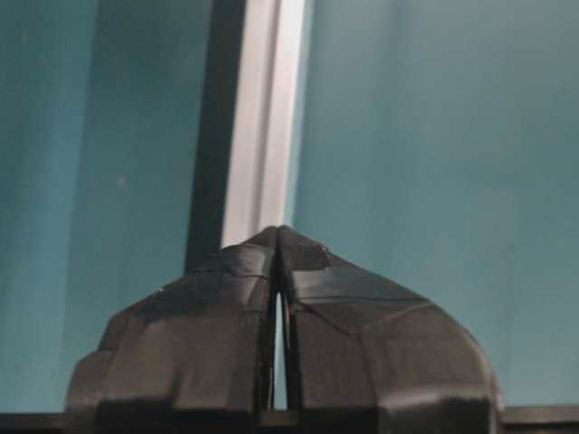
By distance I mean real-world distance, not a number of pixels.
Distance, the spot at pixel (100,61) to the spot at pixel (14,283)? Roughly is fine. 14 cm
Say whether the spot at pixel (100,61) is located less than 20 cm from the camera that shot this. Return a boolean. false
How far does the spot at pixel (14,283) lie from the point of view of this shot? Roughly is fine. 34 cm
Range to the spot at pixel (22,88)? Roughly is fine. 34 cm
